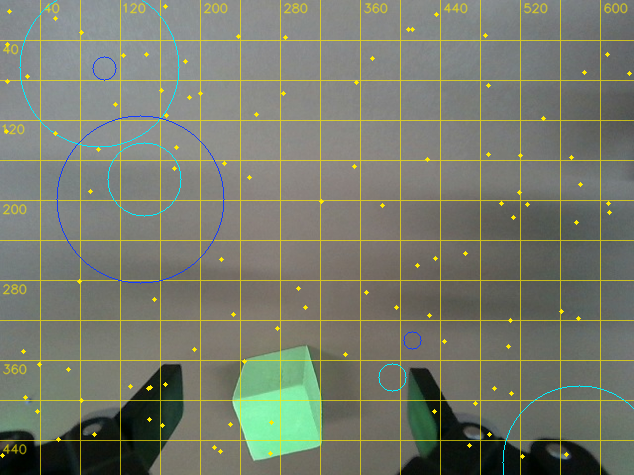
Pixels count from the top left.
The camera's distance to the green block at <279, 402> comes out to 298 mm.
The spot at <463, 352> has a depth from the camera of 351 mm.
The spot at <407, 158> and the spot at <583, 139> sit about 135 mm from each other.
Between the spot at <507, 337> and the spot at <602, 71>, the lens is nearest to the spot at <602, 71>.
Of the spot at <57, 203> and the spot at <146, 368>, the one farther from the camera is the spot at <146, 368>.
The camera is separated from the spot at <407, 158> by 298 mm.
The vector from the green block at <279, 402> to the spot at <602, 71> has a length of 345 mm.
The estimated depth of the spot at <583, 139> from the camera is 292 mm.
